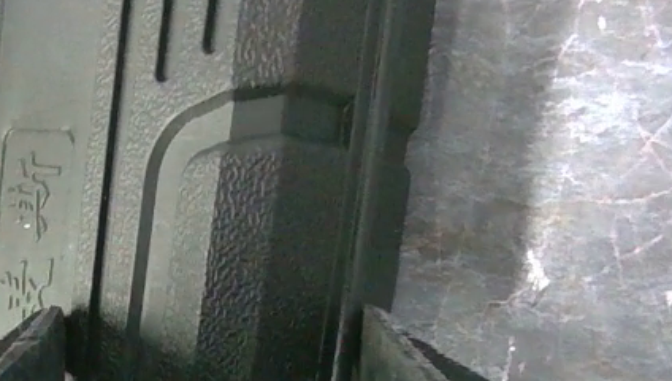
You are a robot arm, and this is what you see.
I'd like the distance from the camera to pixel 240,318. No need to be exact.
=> 12 centimeters.
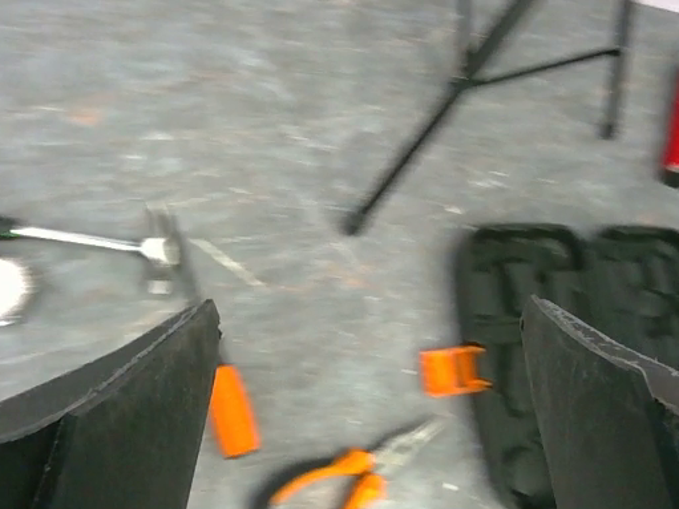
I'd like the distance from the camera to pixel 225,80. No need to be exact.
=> 52 centimeters.
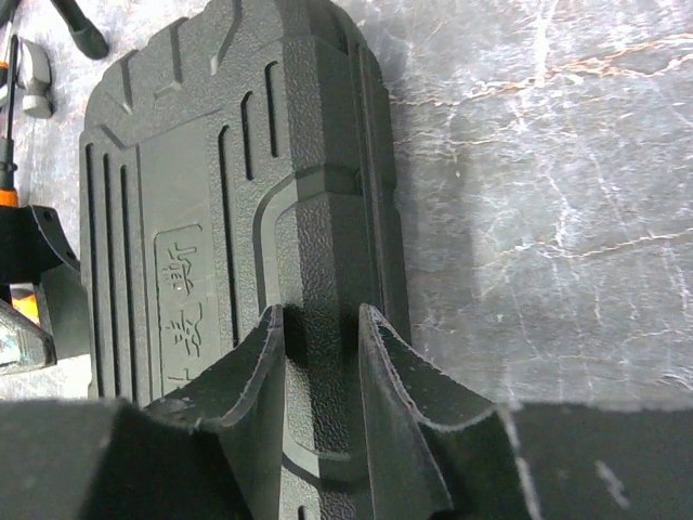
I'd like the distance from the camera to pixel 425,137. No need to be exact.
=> 19 centimeters.
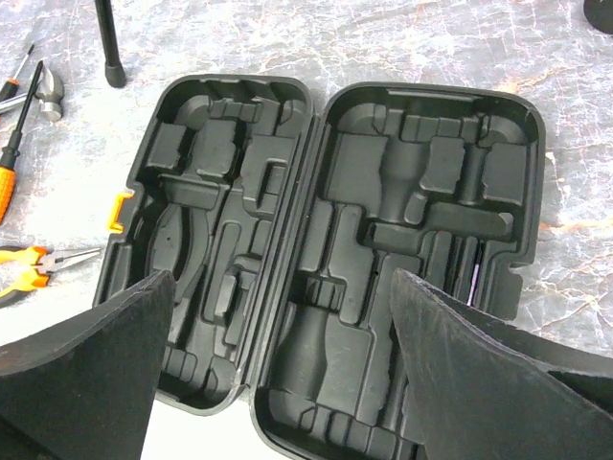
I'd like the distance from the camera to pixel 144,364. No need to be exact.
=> 11 centimeters.
